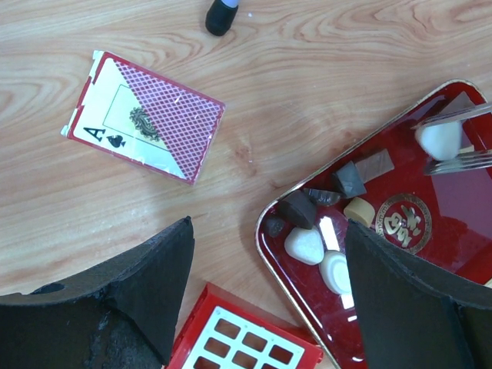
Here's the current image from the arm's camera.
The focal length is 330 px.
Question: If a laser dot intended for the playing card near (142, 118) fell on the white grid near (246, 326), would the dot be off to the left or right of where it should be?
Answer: Right

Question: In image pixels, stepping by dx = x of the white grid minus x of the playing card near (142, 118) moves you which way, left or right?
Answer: Right

